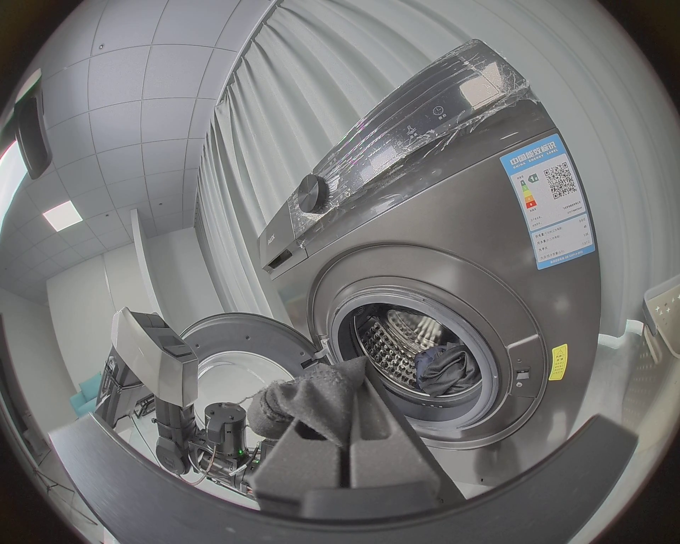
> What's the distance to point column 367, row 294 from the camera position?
Roughly 0.280m
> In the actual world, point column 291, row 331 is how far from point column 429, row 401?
Roughly 0.360m
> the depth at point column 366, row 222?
Roughly 0.232m
